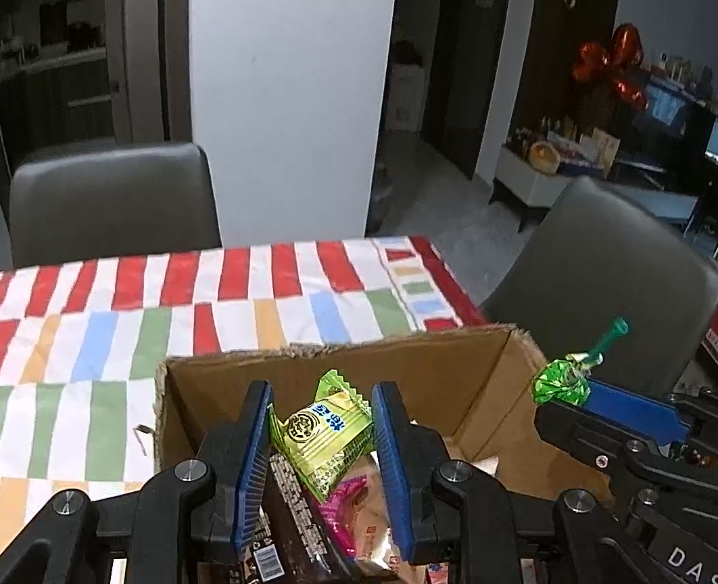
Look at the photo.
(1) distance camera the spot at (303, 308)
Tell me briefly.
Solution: Estimated at 0.49 m.
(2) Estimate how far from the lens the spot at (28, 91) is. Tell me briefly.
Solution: Approximately 2.18 m.
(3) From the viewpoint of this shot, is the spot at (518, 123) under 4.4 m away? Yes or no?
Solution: Yes.
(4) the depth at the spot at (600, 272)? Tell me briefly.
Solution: Around 0.65 m.
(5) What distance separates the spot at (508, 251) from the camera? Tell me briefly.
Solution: Somewhere near 2.13 m.
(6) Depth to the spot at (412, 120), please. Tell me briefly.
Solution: 3.37 m from the camera.
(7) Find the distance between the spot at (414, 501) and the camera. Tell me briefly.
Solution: It's 0.08 m away.
